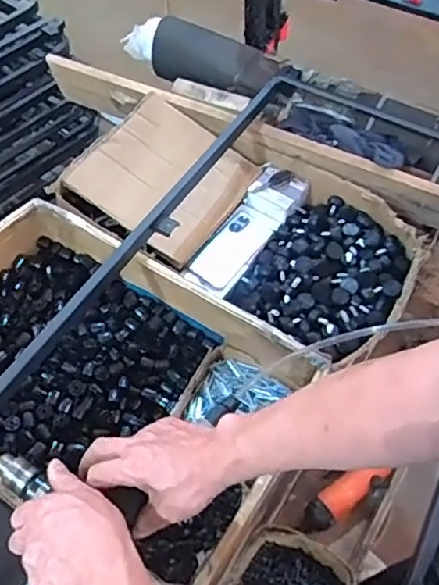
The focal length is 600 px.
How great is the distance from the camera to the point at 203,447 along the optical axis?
61.2cm

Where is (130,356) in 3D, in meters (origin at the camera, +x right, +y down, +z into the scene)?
(-0.132, 0.093, 0.904)

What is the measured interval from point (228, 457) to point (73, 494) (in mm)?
152

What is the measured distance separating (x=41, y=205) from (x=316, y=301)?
446mm

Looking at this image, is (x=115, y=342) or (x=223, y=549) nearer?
(x=223, y=549)

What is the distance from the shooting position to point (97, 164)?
102.7 cm

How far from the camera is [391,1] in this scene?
94.9cm

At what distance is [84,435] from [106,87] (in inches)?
25.97

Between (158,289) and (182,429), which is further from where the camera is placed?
(158,289)

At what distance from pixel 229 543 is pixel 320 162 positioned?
633 millimetres

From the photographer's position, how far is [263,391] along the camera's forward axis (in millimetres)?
879

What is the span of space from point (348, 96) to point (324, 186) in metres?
0.17

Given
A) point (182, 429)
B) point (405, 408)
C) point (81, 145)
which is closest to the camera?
point (405, 408)

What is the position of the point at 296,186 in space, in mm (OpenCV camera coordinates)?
(135, -189, 1058)

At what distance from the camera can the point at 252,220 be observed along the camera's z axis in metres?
1.05

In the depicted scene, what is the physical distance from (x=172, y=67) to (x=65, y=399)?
73.5cm

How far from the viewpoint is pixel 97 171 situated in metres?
1.02

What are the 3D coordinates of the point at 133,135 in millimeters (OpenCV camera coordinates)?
(-156, -285, 1062)

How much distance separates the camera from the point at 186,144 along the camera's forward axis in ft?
3.50

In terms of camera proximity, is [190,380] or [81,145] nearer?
[190,380]

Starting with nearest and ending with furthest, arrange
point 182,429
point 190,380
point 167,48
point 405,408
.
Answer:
1. point 405,408
2. point 182,429
3. point 190,380
4. point 167,48

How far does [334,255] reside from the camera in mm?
968

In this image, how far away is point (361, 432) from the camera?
513mm
